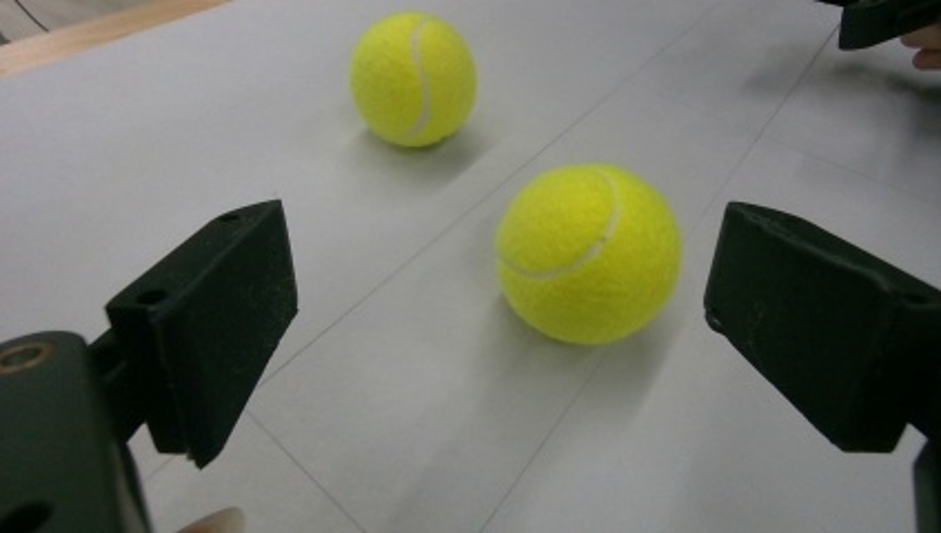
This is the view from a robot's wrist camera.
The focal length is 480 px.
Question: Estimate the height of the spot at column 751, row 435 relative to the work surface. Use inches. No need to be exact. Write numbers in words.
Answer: Zero inches

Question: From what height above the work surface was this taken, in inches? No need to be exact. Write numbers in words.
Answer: Six inches

